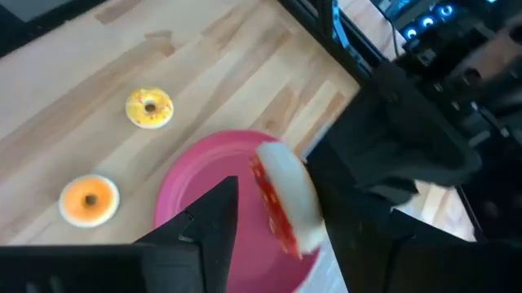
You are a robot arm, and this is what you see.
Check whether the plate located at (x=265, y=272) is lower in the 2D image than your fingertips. yes
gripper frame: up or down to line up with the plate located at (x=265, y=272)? down
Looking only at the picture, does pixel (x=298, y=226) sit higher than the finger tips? no
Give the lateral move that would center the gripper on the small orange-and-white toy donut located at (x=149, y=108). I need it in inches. left by 5 in
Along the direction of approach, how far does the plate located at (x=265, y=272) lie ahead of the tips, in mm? 136 mm
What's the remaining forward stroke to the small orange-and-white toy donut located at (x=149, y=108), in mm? 194 mm
